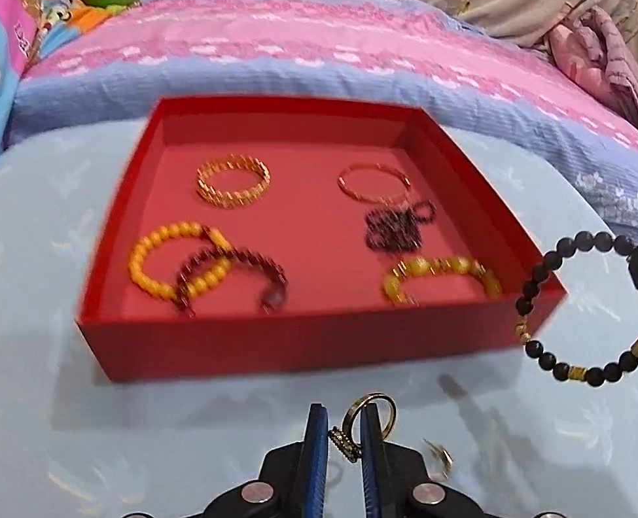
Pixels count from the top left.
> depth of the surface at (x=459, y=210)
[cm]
29.6 cm
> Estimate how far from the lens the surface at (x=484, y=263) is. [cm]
26.4 cm
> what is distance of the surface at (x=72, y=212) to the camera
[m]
0.266 m
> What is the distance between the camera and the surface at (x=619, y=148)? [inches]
21.5 in
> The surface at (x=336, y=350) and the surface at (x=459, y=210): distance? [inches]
6.8 in
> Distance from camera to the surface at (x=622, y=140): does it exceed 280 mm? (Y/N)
Y
